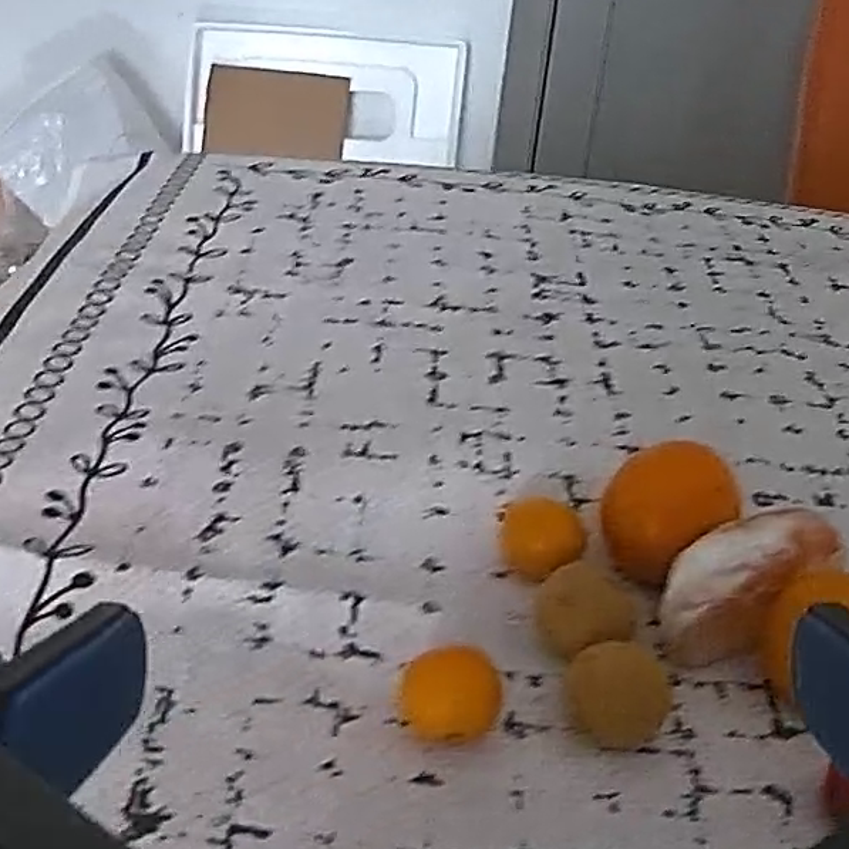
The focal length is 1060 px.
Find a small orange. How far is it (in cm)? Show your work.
Position in the image: (450, 689)
Edge pixels: (398, 693), (501, 693)
Size in the image = 501 - 398 = 103 px
Real size ≈ 2.4 cm
Distance from the camera = focal length · real size / size in the image = 1060 · 2.4 / 103 = 24.7 cm
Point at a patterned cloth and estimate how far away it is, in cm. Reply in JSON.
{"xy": [259, 406], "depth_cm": 36.1}
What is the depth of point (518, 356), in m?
0.41
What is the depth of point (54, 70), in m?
1.73
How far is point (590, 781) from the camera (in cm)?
24.2
